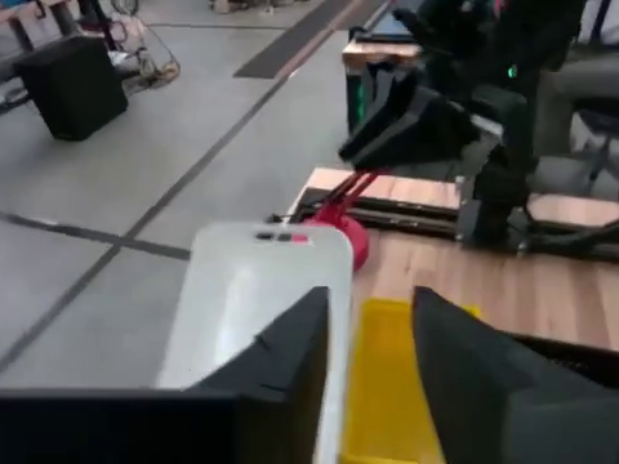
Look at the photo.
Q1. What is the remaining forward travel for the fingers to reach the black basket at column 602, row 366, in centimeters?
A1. Approximately 20.8 centimeters

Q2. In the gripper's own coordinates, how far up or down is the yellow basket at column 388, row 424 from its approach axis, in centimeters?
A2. Down 24.5 centimeters

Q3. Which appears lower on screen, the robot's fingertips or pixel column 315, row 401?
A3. Pixel column 315, row 401

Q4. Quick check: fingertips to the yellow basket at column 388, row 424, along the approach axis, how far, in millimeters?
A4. Approximately 210 millimeters

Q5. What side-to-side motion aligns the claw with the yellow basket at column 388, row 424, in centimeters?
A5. Right 3.7 centimeters

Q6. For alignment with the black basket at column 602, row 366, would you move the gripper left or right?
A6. Right

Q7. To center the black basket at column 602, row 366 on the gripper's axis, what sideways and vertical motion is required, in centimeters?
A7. Right 22.3 centimeters, down 17.8 centimeters

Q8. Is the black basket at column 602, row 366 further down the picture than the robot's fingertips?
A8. Yes

